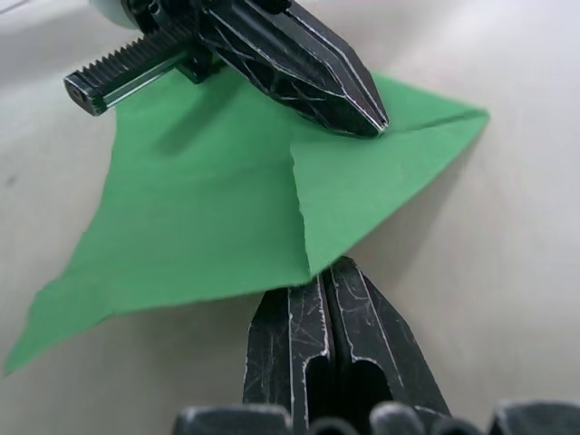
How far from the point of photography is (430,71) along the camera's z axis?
0.147m

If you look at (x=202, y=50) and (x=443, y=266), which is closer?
(x=443, y=266)

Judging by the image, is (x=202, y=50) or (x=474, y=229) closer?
(x=474, y=229)

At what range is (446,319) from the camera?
0.098 meters

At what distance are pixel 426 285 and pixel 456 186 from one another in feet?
0.120

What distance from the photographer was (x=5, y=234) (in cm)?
15.6

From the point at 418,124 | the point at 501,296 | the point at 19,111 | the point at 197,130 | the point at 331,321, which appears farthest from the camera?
the point at 19,111

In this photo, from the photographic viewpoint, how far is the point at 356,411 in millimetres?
61

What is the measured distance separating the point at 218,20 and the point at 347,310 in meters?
0.109

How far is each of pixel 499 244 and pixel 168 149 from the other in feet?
0.419

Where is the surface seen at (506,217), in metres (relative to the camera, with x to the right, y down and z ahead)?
(0.068, 0.001, 0.111)

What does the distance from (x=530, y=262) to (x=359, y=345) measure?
7.3 cm

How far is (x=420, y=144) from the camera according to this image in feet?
0.374

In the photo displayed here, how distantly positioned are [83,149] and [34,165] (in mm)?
27

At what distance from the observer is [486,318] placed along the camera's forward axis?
9.7cm

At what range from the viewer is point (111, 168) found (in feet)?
0.510

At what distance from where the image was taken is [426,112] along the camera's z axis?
0.414ft

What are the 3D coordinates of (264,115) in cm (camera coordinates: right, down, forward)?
(-1.1, -4.1, 14.5)

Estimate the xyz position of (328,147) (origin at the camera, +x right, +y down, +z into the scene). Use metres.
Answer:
(0.013, -0.024, 0.124)

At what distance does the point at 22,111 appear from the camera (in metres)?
0.201

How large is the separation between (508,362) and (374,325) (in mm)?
53

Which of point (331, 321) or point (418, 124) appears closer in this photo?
point (331, 321)

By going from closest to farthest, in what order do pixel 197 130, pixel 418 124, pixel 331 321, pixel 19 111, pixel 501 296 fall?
pixel 331 321, pixel 501 296, pixel 418 124, pixel 197 130, pixel 19 111
